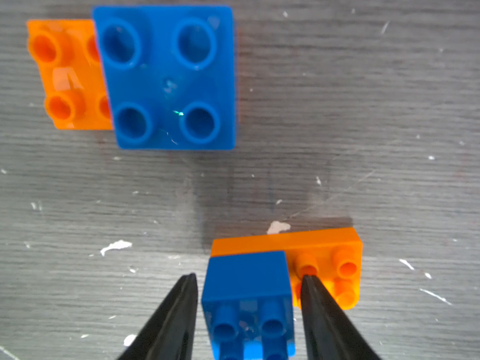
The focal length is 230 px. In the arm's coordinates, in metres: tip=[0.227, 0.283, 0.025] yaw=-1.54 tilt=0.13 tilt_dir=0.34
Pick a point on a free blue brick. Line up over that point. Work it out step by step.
Free blue brick: at (246, 300)
Where the gripper would land: (259, 285)
Offset right in the image: about -0.004 m
Offset up in the image: about 0.006 m, after correcting for the viewing angle (in raw pixels, the point is below the landing spot)
Image right, in the arm's axes = (cos(yaw), sin(yaw)) = (cos(-1.54), sin(-1.54)) = (0.031, -1.000)
Image up, in the arm's axes = (-sin(yaw), cos(yaw)) = (1.000, 0.031)
Move = offset right * image right + offset up * image up = -0.004 * (0.031, -1.000) + 0.006 * (1.000, 0.031) = (0.006, 0.004) m
New position = tip + move = (0.227, 0.283) + (0.006, 0.004) = (0.233, 0.287) m
Distance to move = sqrt(0.006^2 + 0.004^2) = 0.007 m
Lined up before moving (within 0.02 m)? 0.007 < 0.02, so yes
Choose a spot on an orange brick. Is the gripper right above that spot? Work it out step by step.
Orange brick: at (60, 43)
Where the gripper would land: (259, 285)
Offset right in the image: about -0.056 m
Offset up in the image: about 0.084 m
Image right, in the arm's axes = (cos(yaw), sin(yaw)) = (cos(-1.54), sin(-1.54)) = (0.031, -1.000)
Image up, in the arm's axes = (-sin(yaw), cos(yaw)) = (1.000, 0.031)
Move = offset right * image right + offset up * image up = -0.056 * (0.031, -1.000) + 0.084 * (1.000, 0.031) = (0.082, 0.059) m
New position = tip + move = (0.227, 0.283) + (0.082, 0.059) = (0.309, 0.342) m
Distance to move = sqrt(0.082^2 + 0.059^2) = 0.101 m
Lined up (within 0.02 m)? 0.101 >= 0.02, so no
